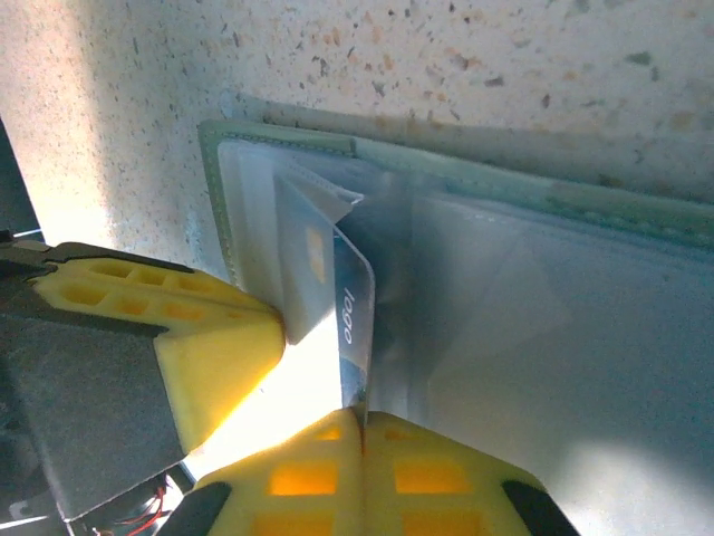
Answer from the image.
distance the surface at (530, 56) to the surface at (618, 408)	5.7 centimeters
distance the surface at (268, 474) to the surface at (171, 20)	14.0 centimeters
distance the surface at (177, 486) to the surface at (94, 74)	34.4 centimeters
depth reading for the surface at (268, 474)	6.7 centimeters
